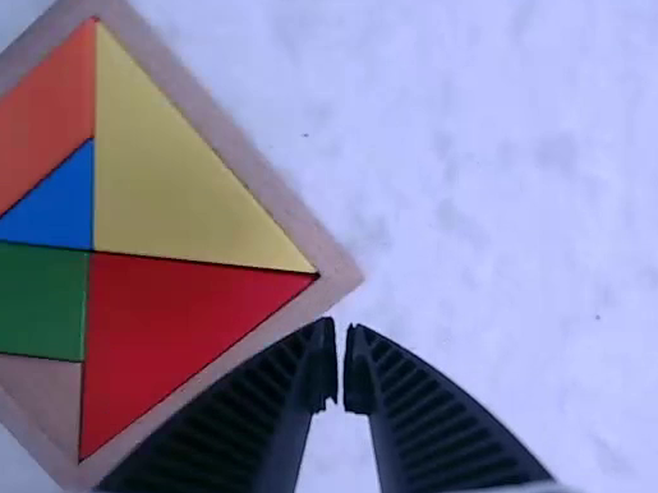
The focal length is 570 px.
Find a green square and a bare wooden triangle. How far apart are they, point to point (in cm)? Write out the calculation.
Green square: pixel (30, 300), depth ≈ 17.5 cm
Bare wooden triangle: pixel (24, 392), depth ≈ 18.0 cm
Difference across the image ≈ 2.9 cm
Depth difference = 18.0 - 17.5 = 0.5 cm
Total distance = sqrt(difference across the image^2 + depth difference^2) = sqrt(2.9^2 + 0.5^2) = 2.9 cm
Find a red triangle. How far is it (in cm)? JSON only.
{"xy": [156, 326], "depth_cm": 17.7}
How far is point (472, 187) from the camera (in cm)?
17.8
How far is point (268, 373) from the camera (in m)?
0.113
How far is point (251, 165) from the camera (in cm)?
16.9
